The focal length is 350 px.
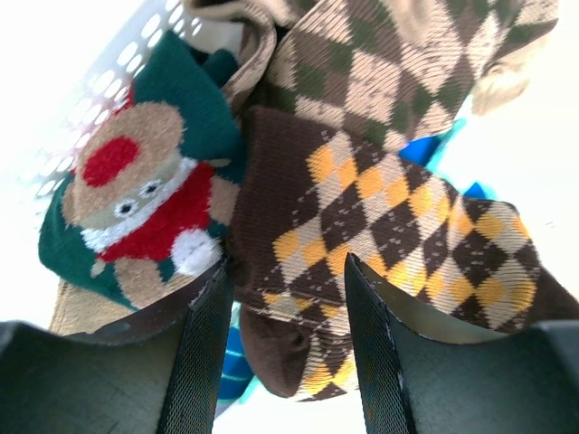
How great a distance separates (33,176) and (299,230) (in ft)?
0.317

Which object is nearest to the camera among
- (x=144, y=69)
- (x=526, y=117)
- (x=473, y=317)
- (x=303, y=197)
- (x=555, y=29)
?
(x=144, y=69)

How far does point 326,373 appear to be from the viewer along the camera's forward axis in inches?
6.92

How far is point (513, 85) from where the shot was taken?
0.750 ft

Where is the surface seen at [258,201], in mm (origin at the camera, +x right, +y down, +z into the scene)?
(-13, -7, 135)

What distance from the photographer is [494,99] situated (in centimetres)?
23.9

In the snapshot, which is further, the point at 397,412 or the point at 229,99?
the point at 229,99

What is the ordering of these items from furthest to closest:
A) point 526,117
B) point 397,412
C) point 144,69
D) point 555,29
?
point 526,117 > point 555,29 > point 144,69 > point 397,412

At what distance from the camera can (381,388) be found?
9.0 centimetres

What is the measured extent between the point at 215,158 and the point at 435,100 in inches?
4.10

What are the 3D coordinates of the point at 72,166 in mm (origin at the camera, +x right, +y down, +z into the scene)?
(-82, -20, 131)

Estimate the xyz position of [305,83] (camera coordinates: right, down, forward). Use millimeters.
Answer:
(5, -53, 137)

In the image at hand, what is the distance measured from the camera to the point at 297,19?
0.431ft

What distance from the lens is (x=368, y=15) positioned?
5.43 inches

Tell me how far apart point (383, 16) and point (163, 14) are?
0.085m

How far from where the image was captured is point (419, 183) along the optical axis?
16.7cm

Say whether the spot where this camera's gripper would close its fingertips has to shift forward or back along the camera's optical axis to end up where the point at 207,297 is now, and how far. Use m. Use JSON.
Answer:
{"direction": "back", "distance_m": 0.047}

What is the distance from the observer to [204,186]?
14.0 cm

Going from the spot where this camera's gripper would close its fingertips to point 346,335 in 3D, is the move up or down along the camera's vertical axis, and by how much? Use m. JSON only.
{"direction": "down", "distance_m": 0.039}

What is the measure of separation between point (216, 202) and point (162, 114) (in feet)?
0.127

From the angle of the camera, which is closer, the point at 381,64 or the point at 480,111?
the point at 381,64

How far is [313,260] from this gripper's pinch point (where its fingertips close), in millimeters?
14

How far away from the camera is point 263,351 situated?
0.172 m

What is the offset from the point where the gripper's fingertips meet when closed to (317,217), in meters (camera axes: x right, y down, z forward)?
(0.012, -0.019, 0.002)

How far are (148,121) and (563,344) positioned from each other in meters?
0.123

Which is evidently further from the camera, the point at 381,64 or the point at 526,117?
the point at 526,117

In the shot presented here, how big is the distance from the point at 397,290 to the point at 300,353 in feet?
0.298
